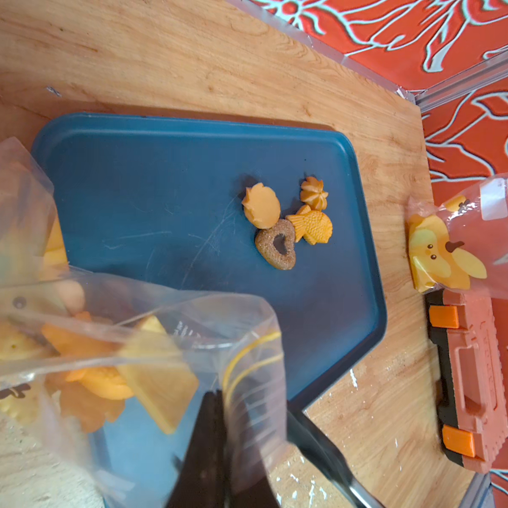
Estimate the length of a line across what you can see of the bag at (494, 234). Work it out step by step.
True size ~ 16.8 cm
Edges: (487, 178), (504, 298)
Apparent size = sqrt((504 - 487)**2 + (298 - 178)**2) = 121 px
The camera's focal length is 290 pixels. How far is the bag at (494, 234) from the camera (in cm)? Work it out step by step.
Depth = focal length * true size / apparent size = 290 * 16.8 / 121 = 40.3 cm
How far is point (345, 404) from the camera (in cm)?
34.3
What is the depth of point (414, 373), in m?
0.46
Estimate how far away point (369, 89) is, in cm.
48.0
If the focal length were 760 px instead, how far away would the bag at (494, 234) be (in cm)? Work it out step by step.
Depth = focal length * true size / apparent size = 760 * 16.8 / 121 = 105.5 cm
